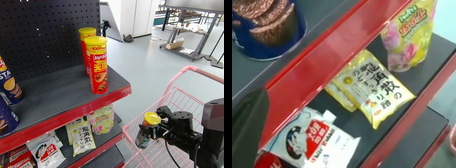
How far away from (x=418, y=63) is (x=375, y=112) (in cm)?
19.1

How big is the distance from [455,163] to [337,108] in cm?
61.6

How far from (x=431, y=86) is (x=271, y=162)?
16.90 inches

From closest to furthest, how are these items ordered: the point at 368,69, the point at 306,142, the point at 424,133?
the point at 306,142
the point at 368,69
the point at 424,133

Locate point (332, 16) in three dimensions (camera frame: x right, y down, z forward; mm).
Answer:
(-11, -63, 269)

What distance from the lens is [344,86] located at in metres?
0.69

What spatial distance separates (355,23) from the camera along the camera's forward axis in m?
0.28

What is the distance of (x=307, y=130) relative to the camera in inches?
24.36

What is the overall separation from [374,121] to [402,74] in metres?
0.16

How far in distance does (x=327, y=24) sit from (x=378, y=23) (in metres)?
0.07

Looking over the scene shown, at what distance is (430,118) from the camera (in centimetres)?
103.7

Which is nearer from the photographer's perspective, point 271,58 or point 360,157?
point 271,58

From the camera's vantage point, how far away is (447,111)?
117.1 cm

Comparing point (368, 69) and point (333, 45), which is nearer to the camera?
point (333, 45)

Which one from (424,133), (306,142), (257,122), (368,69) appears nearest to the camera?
(257,122)

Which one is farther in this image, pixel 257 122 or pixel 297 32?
pixel 297 32

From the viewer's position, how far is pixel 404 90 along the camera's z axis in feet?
2.23

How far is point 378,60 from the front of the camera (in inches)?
29.14

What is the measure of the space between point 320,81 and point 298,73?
0.088ft

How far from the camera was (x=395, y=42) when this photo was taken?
25.52 inches

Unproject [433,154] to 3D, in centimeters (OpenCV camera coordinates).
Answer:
(35.2, 28.0, 105.4)

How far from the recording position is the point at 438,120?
1.03 m

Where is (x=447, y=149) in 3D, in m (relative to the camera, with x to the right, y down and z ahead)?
(0.407, 0.261, 1.059)
